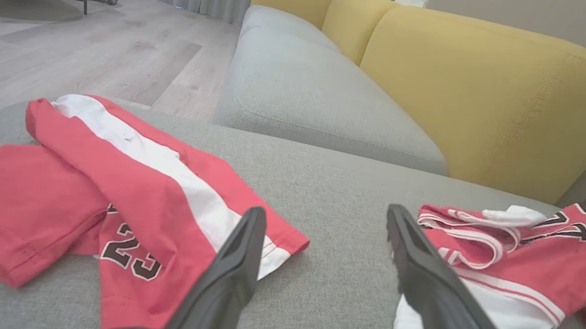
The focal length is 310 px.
From the camera, how far is the grey sofa seat at pixel column 311, row 94?
The grey sofa seat at pixel column 311, row 94 sits about 71.9 centimeters away.

Any idea how far the shorts at pixel column 109, row 200 is from the grey sofa seat at pixel column 311, row 94?
Approximately 56.9 centimeters.

depth from camera for the shorts at pixel column 109, row 200
20.8 centimeters.

I'd like the distance from the camera to the garment at pixel column 582, row 251.
It's about 26.7 centimeters away.

